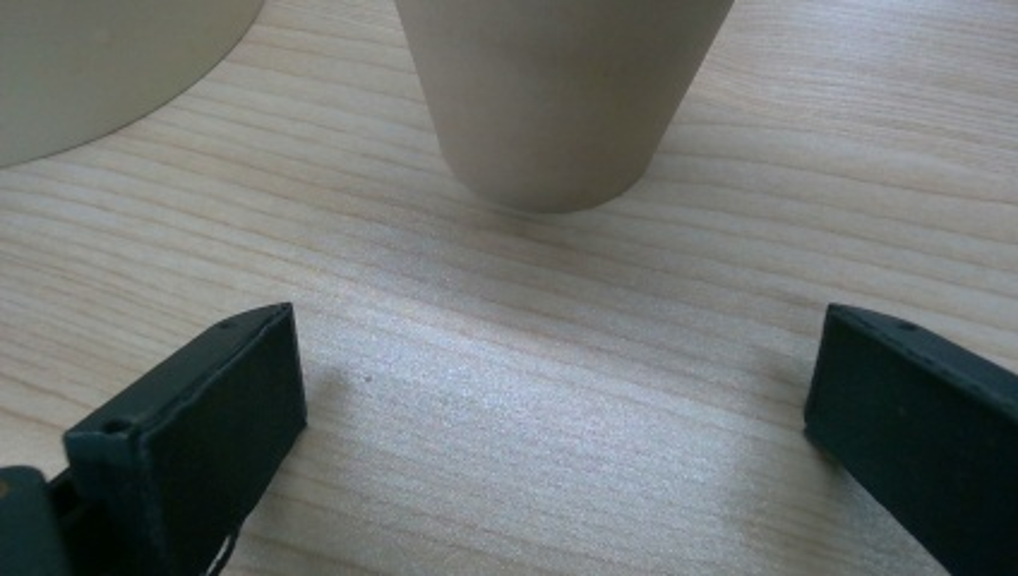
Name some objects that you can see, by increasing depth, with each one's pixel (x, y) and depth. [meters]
1. beige cup: [534, 104]; 0.084 m
2. beige round bowl: [73, 73]; 0.116 m

